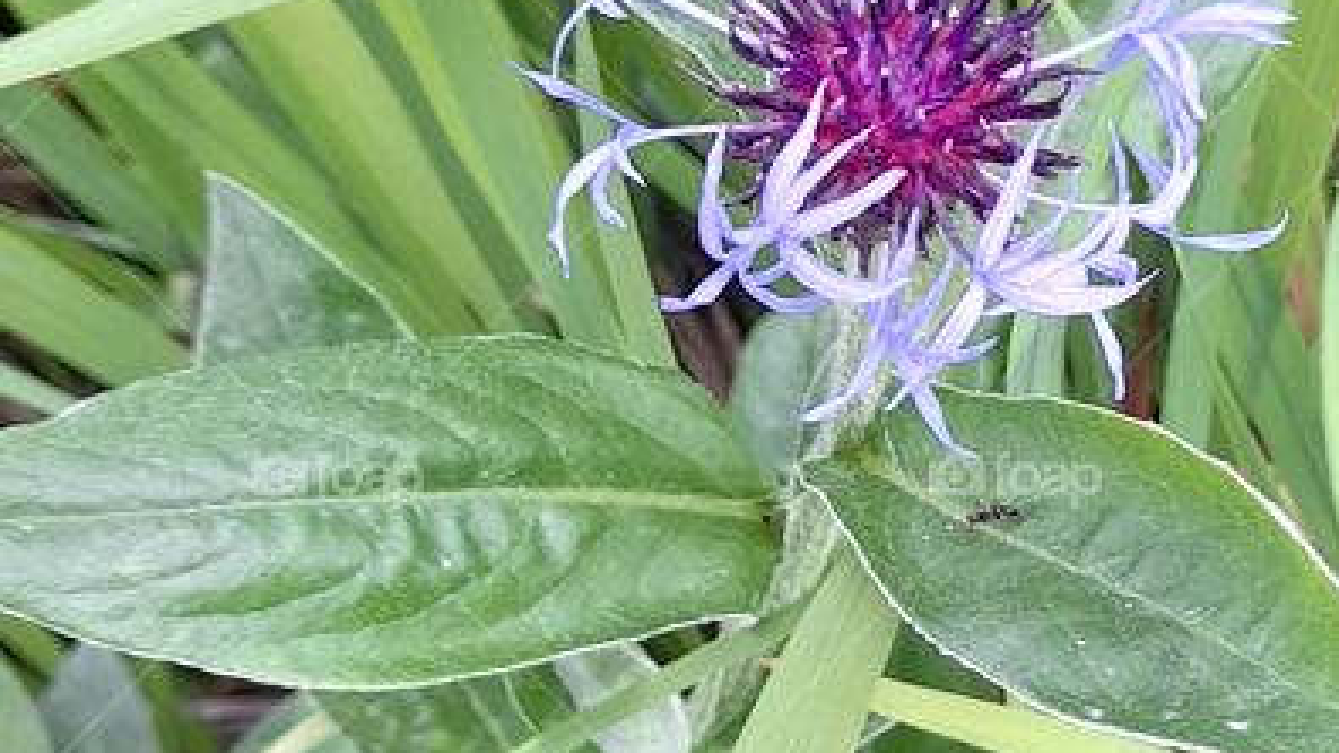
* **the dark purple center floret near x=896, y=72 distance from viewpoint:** 228 millimeters
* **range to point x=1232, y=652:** 197 millimeters
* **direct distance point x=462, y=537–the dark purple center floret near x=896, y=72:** 45 millimeters
